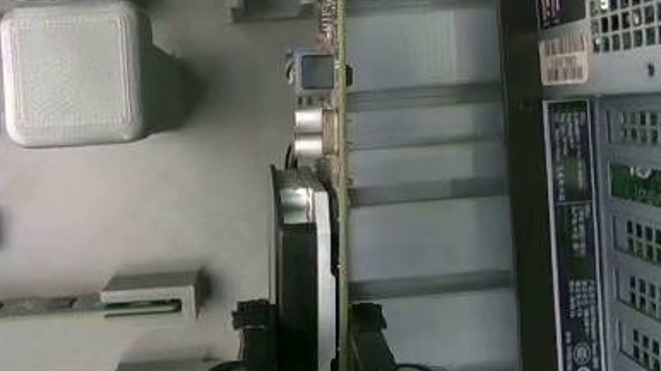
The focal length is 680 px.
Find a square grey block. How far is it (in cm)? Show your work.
Position in the image: (74, 72)
Edges: (74, 2), (81, 144)
Size in pixels = sqrt((81 - 74)^2 + (144 - 2)^2) = 142 px
Actual size: about 2.8 cm
Depth = focal length * actual size / size in pixels = 680 * 2.8 / 142 = 13.4 cm
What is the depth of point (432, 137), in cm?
28.3
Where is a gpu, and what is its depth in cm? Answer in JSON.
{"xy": [312, 130], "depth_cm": 15.9}
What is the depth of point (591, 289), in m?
0.27
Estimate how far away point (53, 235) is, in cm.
27.5
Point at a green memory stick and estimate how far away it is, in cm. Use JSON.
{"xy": [5, 305], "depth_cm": 26.6}
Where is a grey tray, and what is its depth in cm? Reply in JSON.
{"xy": [184, 216], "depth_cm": 27.7}
